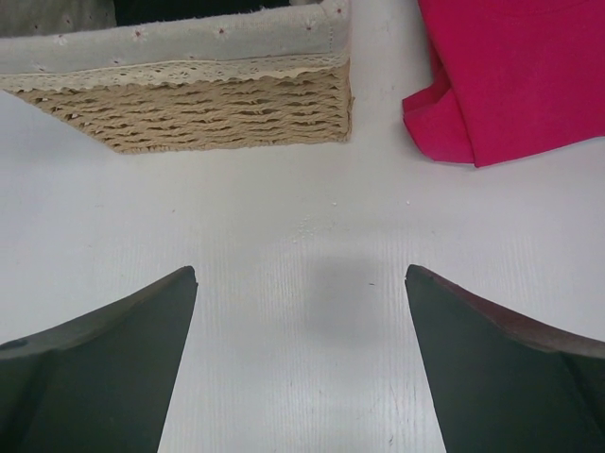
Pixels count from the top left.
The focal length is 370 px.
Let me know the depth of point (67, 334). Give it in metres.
~0.080 metres
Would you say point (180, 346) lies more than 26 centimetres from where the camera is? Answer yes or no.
no
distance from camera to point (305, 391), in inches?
~13.6 inches
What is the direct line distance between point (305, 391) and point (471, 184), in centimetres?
~25.0 centimetres
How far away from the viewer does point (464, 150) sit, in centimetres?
~32.1 centimetres
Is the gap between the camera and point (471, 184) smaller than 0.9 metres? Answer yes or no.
yes
